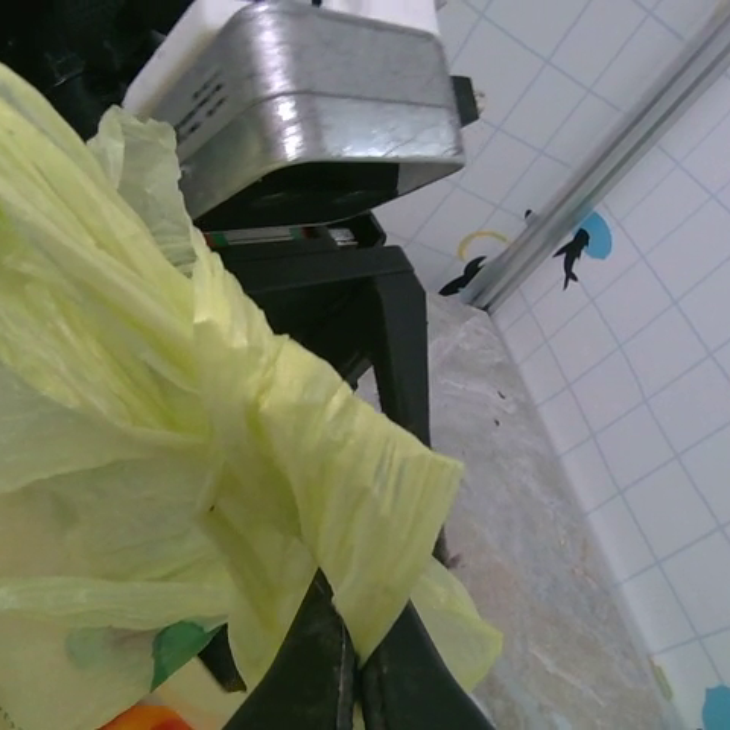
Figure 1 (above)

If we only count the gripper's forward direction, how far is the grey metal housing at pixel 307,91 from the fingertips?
2 centimetres
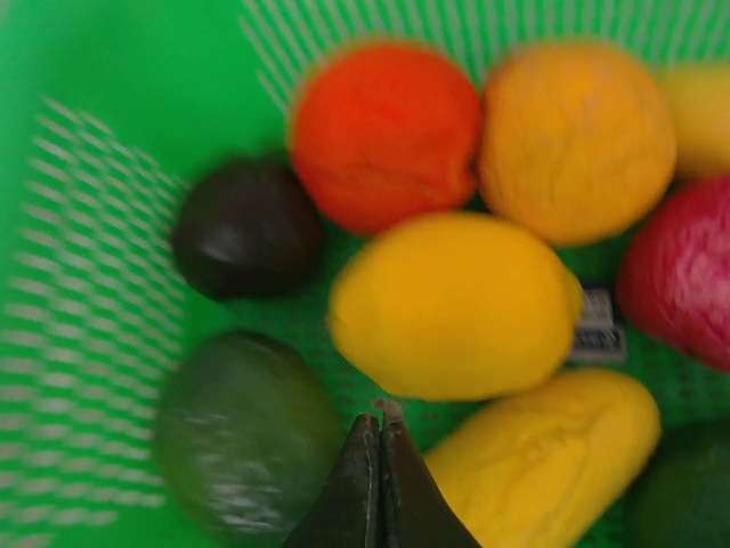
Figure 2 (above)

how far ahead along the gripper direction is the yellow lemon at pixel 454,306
5 centimetres
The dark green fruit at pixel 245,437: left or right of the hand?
left
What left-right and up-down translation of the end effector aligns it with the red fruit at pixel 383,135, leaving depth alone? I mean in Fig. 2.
right by 0 centimetres, up by 5 centimetres
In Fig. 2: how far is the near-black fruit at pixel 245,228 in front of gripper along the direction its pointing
8 centimetres
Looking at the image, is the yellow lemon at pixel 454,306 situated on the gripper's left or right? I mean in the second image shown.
right
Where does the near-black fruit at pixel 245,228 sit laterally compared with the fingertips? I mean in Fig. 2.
left by 5 centimetres
